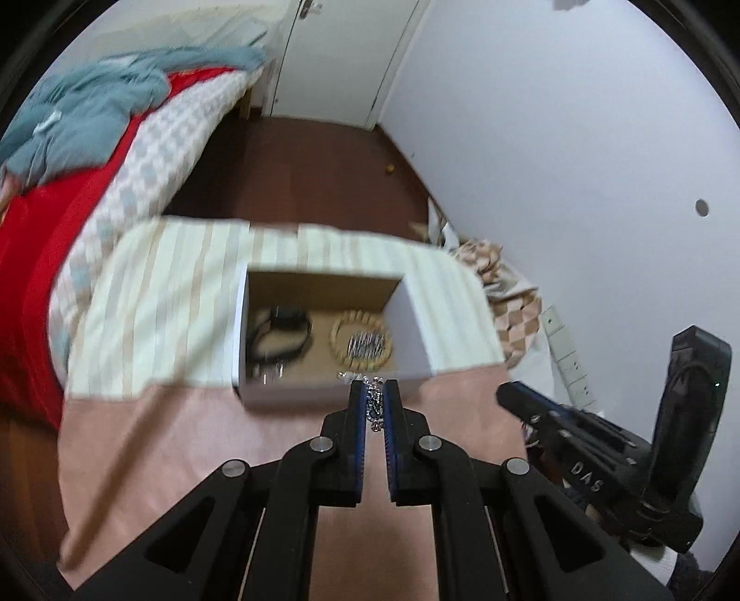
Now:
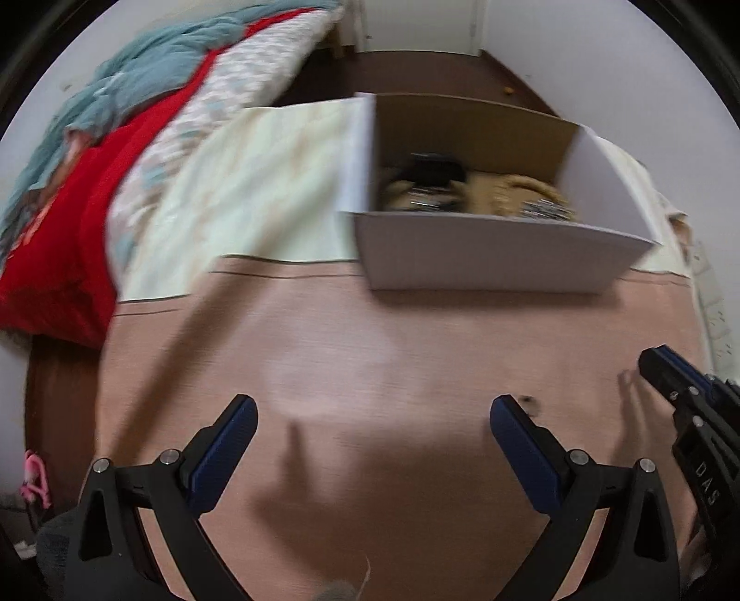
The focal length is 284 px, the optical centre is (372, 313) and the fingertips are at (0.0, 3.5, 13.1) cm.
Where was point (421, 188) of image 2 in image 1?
[280, 330]
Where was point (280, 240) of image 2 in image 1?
[186, 370]
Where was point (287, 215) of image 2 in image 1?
[190, 352]
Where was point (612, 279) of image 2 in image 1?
[417, 385]
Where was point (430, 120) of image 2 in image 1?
[288, 284]
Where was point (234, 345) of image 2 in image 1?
[166, 438]
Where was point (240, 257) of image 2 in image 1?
[162, 385]
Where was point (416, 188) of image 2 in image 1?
[277, 329]
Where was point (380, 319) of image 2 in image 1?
[253, 424]
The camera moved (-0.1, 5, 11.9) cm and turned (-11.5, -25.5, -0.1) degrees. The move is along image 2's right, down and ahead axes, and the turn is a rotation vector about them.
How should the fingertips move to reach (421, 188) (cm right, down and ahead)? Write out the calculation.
In image 1: (280, 330)
Lens distortion: too large to triangulate
Depth by eye ≈ 19.9 cm
Right of the camera ≈ 3.7 cm
Down from the camera ≈ -9.5 cm
From the fingertips = (right, down, depth) - fingertips = (3.7, -9.5, 19.9) - (0.0, 3.5, 13.1) = (3.7, -13.0, 6.8) cm
If I closed now, would that point be between the fingertips? no
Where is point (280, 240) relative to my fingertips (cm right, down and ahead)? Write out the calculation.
In image 1: (186, 370)
Lens distortion: too large to triangulate
Depth by eye ≈ 18.0 cm
Right of the camera ≈ -6.2 cm
Down from the camera ≈ -4.9 cm
From the fingertips = (right, down, depth) - fingertips = (-6.2, -4.9, 18.0) - (0.0, 3.5, 13.1) = (-6.2, -8.4, 4.9) cm
If I closed now, would that point be between the fingertips? no
